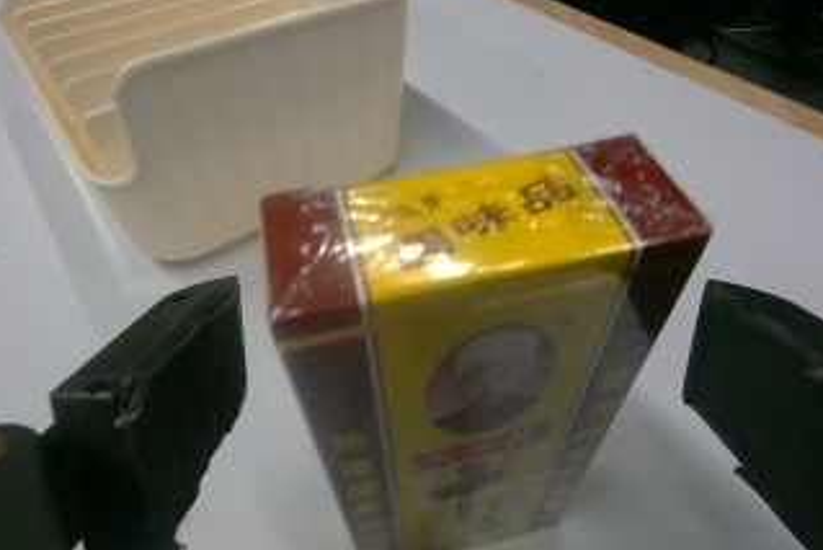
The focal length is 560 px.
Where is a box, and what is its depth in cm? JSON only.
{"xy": [475, 282], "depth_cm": 7.2}
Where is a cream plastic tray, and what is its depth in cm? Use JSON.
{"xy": [215, 78], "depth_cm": 18.5}
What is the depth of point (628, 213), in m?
0.077
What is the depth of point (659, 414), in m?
0.189
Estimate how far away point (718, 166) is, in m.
0.277
